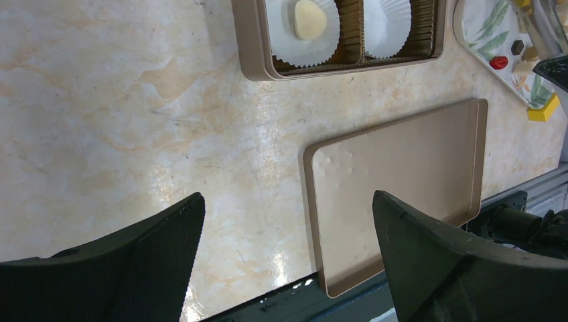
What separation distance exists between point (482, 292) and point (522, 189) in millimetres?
668

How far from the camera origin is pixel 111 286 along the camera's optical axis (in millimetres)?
70

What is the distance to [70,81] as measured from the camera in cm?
20.6

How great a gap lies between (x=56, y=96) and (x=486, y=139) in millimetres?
569

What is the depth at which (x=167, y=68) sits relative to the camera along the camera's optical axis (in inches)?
9.19

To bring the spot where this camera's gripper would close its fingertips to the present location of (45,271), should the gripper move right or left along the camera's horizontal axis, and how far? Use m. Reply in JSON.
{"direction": "left", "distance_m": 0.044}

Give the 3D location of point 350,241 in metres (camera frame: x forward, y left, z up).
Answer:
(0.377, -0.081, -0.104)

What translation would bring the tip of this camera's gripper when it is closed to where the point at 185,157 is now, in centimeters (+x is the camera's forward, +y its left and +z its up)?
(10.8, 9.2, 2.2)

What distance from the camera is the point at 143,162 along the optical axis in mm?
241

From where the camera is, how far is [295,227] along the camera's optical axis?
0.33 m

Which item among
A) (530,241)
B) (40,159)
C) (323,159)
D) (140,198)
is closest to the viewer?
(40,159)

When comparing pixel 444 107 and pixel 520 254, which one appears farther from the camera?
pixel 444 107

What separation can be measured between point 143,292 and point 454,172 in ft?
1.57

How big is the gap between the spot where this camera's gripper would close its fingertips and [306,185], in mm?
179

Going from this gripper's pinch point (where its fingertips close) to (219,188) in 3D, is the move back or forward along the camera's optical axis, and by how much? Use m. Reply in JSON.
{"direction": "forward", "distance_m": 0.129}

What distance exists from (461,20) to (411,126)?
14.9 centimetres

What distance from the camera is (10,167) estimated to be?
0.660 feet

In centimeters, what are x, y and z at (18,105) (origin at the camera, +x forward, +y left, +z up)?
(19.6, 18.5, 3.8)

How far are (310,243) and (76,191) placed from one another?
0.24 m

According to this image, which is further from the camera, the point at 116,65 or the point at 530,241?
the point at 530,241

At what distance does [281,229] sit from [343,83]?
175 mm

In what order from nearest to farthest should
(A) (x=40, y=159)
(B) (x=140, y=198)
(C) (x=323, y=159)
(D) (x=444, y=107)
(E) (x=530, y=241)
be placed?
(A) (x=40, y=159), (B) (x=140, y=198), (C) (x=323, y=159), (D) (x=444, y=107), (E) (x=530, y=241)

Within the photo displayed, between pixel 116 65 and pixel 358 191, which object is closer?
pixel 116 65

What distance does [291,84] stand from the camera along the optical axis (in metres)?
0.29

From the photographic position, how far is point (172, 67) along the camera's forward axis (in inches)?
9.25

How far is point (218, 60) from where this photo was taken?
0.822ft

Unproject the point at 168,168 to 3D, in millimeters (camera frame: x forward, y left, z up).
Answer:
(252, 105, -7)
